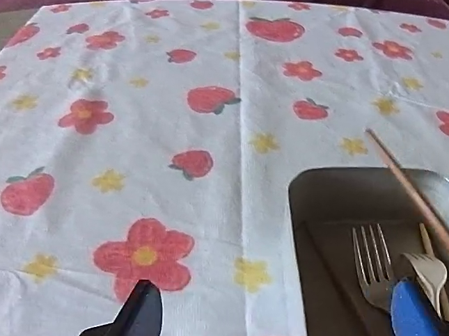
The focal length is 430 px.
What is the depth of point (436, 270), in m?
0.265
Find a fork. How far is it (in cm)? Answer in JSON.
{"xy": [369, 245], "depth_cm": 28.4}
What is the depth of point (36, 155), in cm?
34.0
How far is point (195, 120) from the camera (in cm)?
39.4
